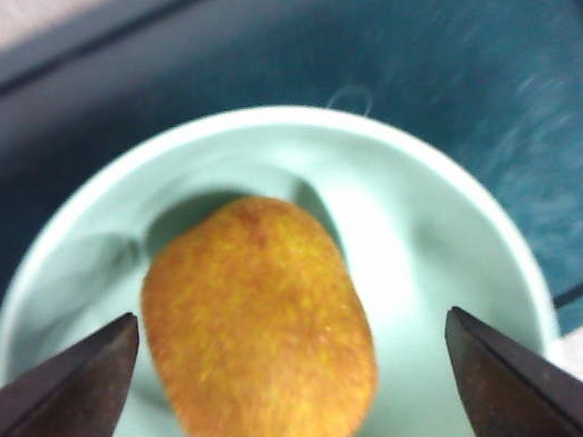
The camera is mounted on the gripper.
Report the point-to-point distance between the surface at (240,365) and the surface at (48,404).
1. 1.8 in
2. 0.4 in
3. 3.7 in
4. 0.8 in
1
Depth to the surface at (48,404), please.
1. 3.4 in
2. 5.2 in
1
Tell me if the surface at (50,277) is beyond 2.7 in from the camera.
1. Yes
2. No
1
